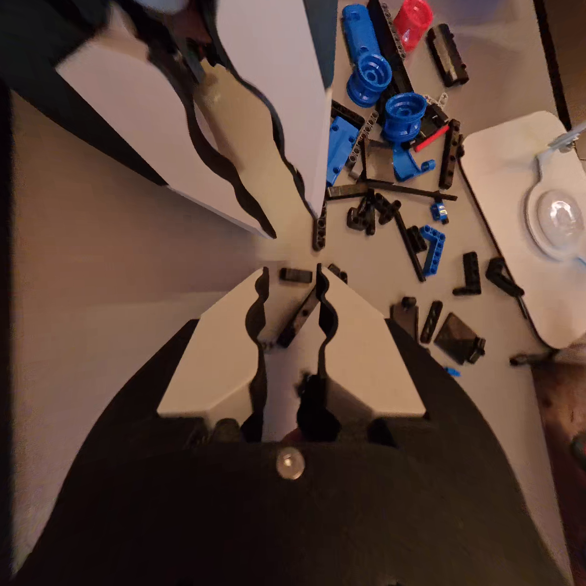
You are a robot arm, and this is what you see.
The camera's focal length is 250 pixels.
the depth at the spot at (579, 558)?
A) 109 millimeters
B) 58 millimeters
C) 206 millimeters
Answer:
C
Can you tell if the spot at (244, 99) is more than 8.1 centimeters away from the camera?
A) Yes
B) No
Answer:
A
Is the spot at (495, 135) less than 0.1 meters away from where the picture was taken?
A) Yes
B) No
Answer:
B
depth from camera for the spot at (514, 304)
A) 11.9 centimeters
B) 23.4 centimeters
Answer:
B
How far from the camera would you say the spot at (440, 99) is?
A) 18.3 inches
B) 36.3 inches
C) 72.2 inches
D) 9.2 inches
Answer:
D
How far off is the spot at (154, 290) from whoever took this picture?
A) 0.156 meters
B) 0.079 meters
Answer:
A
